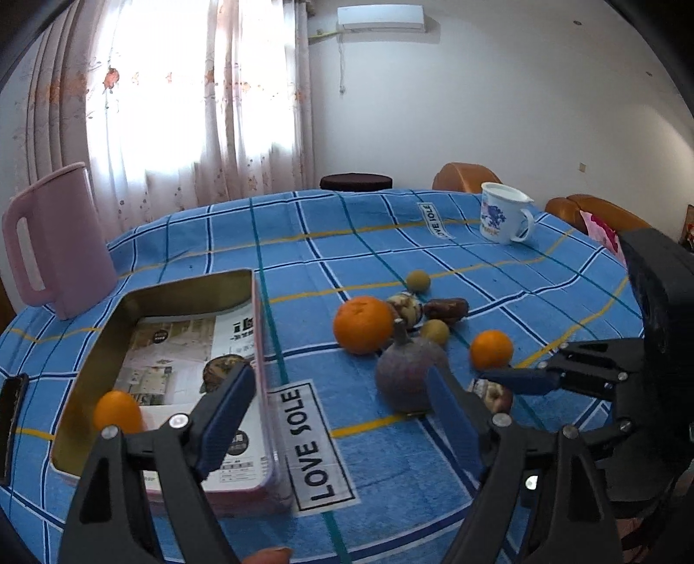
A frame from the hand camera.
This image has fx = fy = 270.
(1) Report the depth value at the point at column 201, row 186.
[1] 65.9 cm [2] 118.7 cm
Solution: [2] 118.7 cm
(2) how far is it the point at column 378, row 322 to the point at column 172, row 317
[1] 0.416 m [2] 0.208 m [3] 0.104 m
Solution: [2] 0.208 m
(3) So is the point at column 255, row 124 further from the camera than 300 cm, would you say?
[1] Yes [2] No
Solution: [2] No
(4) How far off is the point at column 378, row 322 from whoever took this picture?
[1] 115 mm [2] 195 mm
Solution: [2] 195 mm
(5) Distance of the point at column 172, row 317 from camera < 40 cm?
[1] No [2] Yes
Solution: [2] Yes
